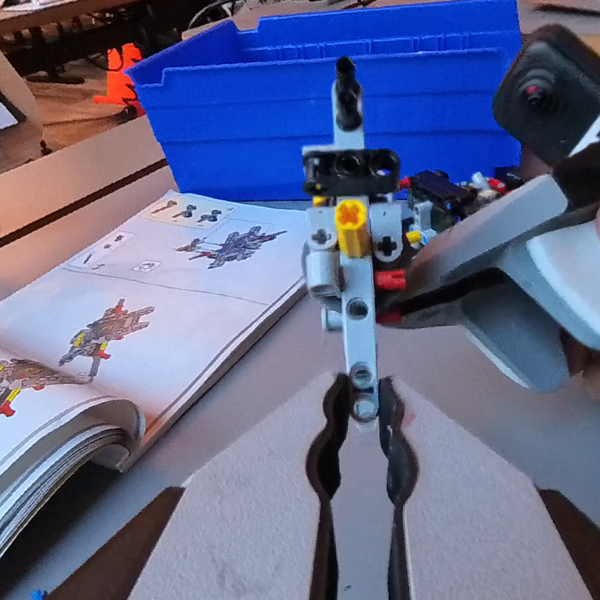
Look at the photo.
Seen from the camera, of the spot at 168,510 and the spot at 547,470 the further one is the spot at 547,470.
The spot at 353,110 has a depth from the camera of 15.3 centimetres.
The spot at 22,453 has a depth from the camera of 22.8 centimetres.
